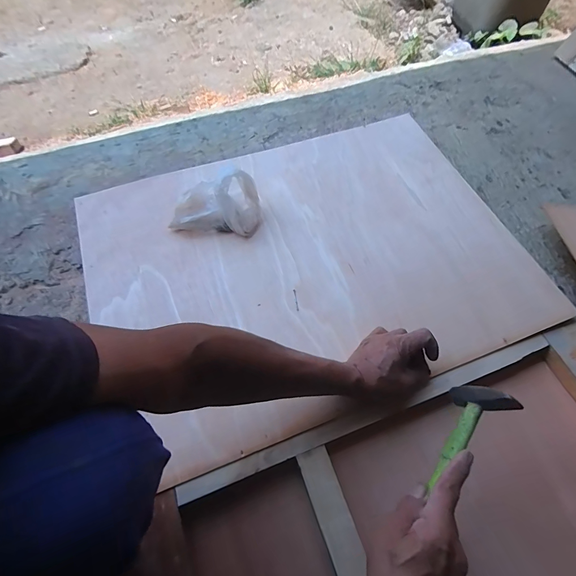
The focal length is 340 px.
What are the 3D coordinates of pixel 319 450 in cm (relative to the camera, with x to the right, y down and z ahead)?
(4.2, 21.8, 45.2)

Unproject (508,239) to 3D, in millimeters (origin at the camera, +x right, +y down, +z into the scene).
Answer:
(403, -89, 613)

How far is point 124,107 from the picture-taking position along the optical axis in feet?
3.56

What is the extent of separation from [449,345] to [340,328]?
6.61 inches

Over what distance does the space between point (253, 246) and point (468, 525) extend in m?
0.51

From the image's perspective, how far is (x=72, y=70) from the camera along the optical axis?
115.4cm

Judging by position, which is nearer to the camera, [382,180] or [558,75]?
[382,180]

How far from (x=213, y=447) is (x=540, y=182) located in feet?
3.08

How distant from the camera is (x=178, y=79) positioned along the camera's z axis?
120.8 centimetres

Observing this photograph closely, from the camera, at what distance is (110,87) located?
3.736 feet

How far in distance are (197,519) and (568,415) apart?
555 millimetres

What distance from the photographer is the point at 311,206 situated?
650 millimetres

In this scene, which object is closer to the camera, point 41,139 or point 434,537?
point 434,537

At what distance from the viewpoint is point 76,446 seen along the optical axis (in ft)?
0.65

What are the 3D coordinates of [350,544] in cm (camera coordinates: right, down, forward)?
(7.4, 30.4, 39.8)

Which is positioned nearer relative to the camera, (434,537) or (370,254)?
(434,537)

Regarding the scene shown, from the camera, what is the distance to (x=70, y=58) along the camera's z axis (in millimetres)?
1181

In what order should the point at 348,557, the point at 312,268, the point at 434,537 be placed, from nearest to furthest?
1. the point at 434,537
2. the point at 348,557
3. the point at 312,268

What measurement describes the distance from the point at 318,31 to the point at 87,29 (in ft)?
3.24

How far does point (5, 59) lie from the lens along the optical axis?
3.784 ft

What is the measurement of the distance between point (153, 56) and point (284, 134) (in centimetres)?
78.5

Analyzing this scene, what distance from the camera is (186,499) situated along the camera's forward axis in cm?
42.0

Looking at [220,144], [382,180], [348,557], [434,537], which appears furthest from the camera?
[220,144]
